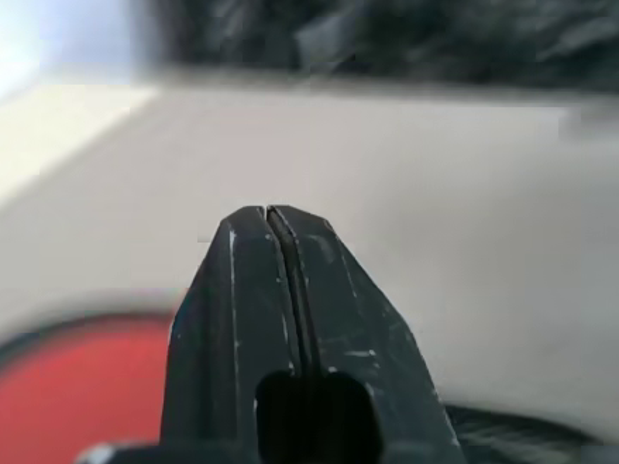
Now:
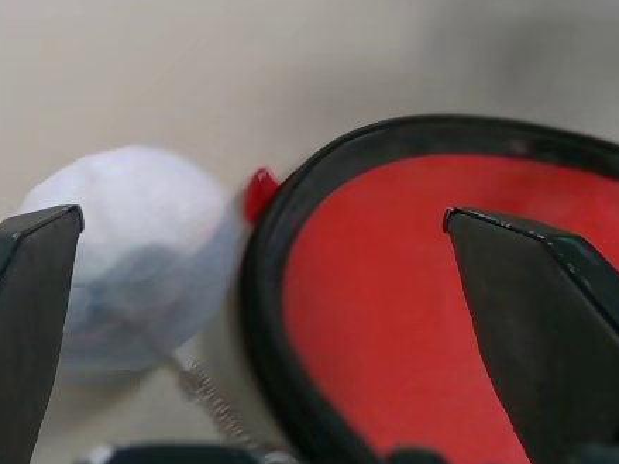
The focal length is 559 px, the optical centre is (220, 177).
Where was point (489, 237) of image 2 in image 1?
on the gripper
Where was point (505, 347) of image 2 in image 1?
on the gripper
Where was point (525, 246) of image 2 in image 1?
on the gripper
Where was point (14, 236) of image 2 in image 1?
on the gripper
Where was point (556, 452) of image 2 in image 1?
on the gripper
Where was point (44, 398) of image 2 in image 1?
on the gripper
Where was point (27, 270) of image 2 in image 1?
on the gripper
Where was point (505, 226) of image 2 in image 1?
on the gripper
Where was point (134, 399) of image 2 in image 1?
out of view
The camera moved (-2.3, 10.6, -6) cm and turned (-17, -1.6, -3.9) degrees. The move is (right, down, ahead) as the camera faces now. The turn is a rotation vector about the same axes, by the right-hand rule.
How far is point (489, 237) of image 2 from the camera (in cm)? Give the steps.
Match in image 1: it moves with the camera, so can't triangulate
Depth ≈ 8.9 cm
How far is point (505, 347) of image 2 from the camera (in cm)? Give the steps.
Match in image 1: it moves with the camera, so can't triangulate
Depth ≈ 8.2 cm
